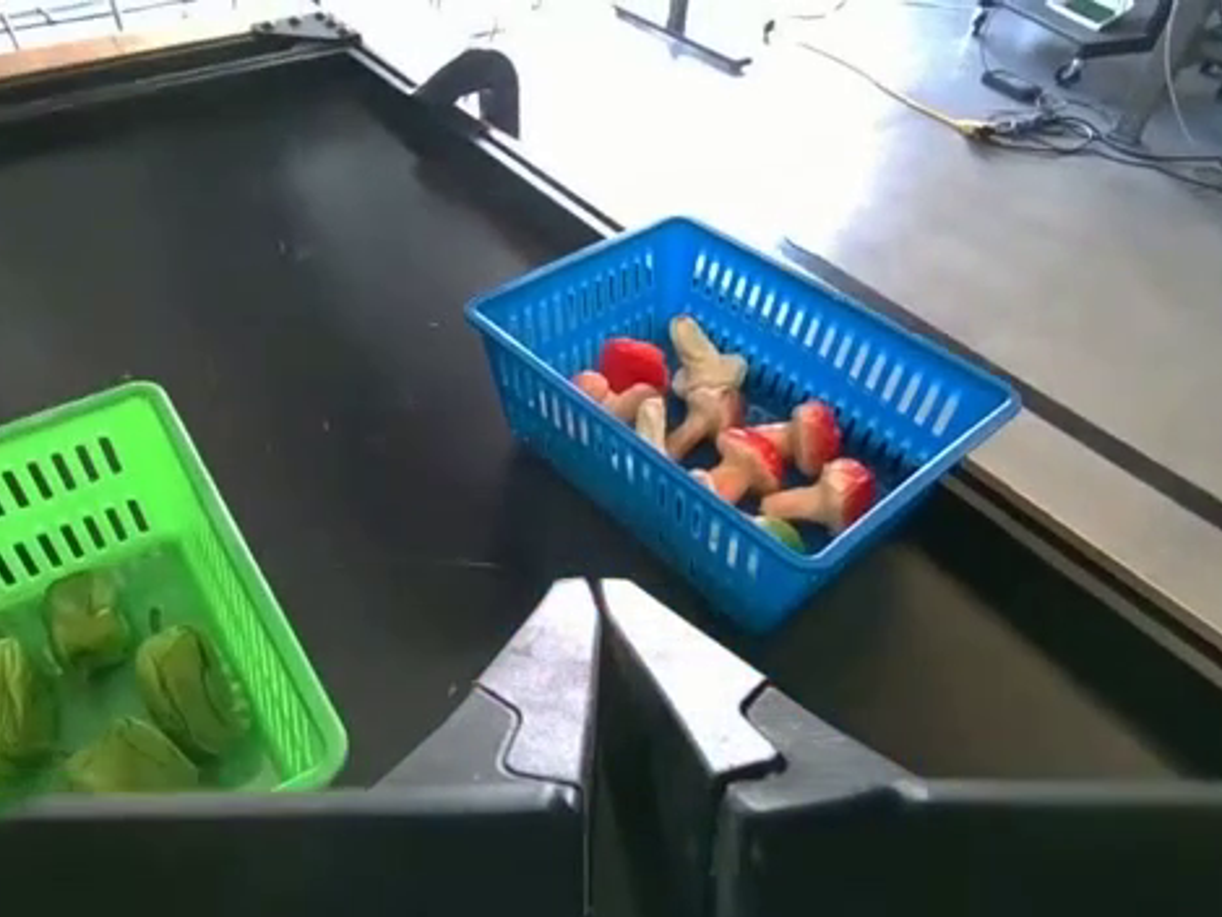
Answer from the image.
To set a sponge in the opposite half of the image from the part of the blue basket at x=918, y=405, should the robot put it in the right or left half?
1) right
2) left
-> 2) left
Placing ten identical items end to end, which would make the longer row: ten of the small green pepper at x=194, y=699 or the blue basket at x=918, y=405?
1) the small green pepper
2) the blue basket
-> 2) the blue basket
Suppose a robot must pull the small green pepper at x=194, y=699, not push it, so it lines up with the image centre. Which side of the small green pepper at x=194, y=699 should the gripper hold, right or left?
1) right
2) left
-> 1) right
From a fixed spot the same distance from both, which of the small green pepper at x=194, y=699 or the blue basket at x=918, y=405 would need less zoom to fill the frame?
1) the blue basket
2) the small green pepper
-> 1) the blue basket
